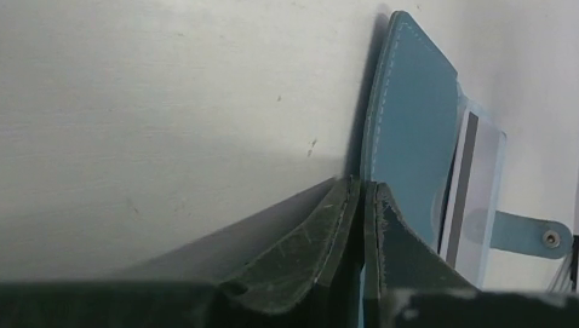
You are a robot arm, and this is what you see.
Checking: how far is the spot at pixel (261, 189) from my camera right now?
approx. 12 cm
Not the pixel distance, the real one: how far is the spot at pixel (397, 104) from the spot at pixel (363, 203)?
approx. 5 cm
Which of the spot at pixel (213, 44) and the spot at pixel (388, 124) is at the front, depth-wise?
the spot at pixel (213, 44)
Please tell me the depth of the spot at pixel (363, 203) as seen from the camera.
approx. 12 cm
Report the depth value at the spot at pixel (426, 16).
approx. 19 cm
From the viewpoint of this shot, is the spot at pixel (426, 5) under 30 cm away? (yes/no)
yes
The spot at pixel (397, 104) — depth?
approx. 16 cm
